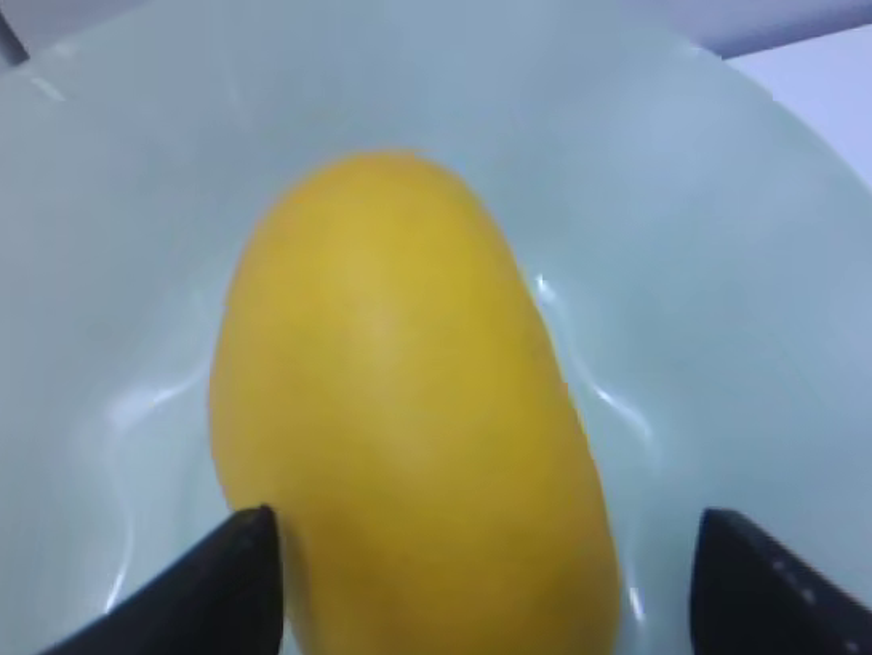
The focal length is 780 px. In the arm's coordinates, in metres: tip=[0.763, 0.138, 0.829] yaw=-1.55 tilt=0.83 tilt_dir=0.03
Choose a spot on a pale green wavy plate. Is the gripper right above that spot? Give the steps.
Pale green wavy plate: pixel (752, 287)
Going straight down, the gripper lands at: (480, 562)
Offset right in the picture ≈ 0.053 m
Offset up in the picture ≈ 0.055 m
Picture right, in the arm's axes = (cos(yaw), sin(yaw)) = (cos(-1.55), sin(-1.55)) = (0.021, -1.000)
Picture up, in the arm's axes = (-sin(yaw), cos(yaw)) = (1.000, 0.021)
Move = offset right · picture right + offset up · picture up = 0.053 · (0.021, -1.000) + 0.055 · (1.000, 0.021) = (0.056, -0.052) m
Target = tip + move = (0.763, 0.138) + (0.056, -0.052) = (0.819, 0.086) m
Distance to move = √(0.056² + (-0.052)²) = 0.076 m
Lined up (within 0.02 m)? 0.076 ≥ 0.02, so no
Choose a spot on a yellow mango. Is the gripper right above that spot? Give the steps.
Yellow mango: pixel (412, 447)
Going straight down, the gripper lands at: (480, 562)
Offset right in the picture ≈ -0.010 m
Offset up in the picture ≈ 0.013 m
Picture right, in the arm's axes = (cos(yaw), sin(yaw)) = (cos(-1.55), sin(-1.55)) = (0.021, -1.000)
Picture up, in the arm's axes = (-sin(yaw), cos(yaw)) = (1.000, 0.021)
Move = offset right · picture right + offset up · picture up = -0.010 · (0.021, -1.000) + 0.013 · (1.000, 0.021) = (0.013, 0.010) m
Target = tip + move = (0.763, 0.138) + (0.013, 0.010) = (0.776, 0.148) m
Distance to move = √(0.013² + 0.010²) = 0.016 m
Lined up (within 0.02 m)? 0.016 < 0.02, so yes
